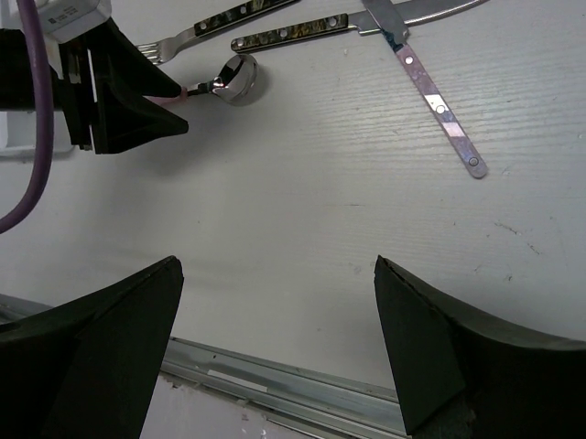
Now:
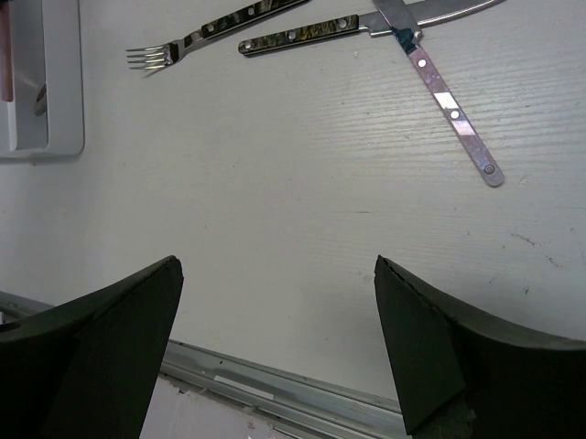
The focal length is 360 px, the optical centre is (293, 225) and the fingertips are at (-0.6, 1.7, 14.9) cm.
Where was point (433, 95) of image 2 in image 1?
[419, 91]
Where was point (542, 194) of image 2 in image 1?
[523, 184]
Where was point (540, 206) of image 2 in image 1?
[522, 196]
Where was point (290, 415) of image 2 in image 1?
[284, 407]
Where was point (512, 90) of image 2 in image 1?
[494, 86]
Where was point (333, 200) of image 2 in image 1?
[324, 194]
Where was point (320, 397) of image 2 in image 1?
[313, 387]
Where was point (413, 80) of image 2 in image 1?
[400, 77]
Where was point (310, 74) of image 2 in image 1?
[301, 71]
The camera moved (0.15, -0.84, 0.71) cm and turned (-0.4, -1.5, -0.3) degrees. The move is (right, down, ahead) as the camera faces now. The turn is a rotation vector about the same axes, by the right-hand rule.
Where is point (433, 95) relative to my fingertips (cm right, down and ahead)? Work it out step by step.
Same point in image 1: (419, 91)
Lens distortion: small
Without the rotation = (419, 91) rotated by (0.4, 1.5, 0.3) degrees = (431, 88)
Disparity in y = 88 - 95 = -7 px, too small to triangulate
Estimated depth ≈ 26.7 cm
Right of the camera = (x - centre x) × depth / focal length = (433 - 293) × 26.7 / 360 = 10.4 cm
Down from the camera = (y - centre y) × depth / focal length = (95 - 225) × 26.7 / 360 = -9.6 cm
Offset = (right, down, depth) - fingertips = (10.4, -9.6, 26.7) - (-0.6, 1.7, 14.9) = (11.0, -11.3, 11.8) cm
Between the fingers? no
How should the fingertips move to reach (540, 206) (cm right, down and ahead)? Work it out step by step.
Same point in image 1: (522, 196)
Lens distortion: small
Without the rotation = (522, 196) rotated by (0.4, 1.5, 0.3) degrees = (536, 194)
Disparity in y = 194 - 206 = -12 px
Pixels from centre = 194 - 225 = -31 px
Depth = (focal length × move down - pixels from centre × move ahead) / disparity = (360 × (-0.84) - (-31) × 0.71) / (-12) = (-302.4 - (-22.01)) / (-12) = -280.39 / (-12) = 23.4 cm
Right of the camera ≈ 16.3 cm
Down from the camera ≈ -1.2 cm
Offset = (right, down, depth) - fingertips = (16.3, -1.2, 23.4) - (-0.6, 1.7, 14.9) = (16.9, -2.9, 8.5) cm
Between the fingers? no
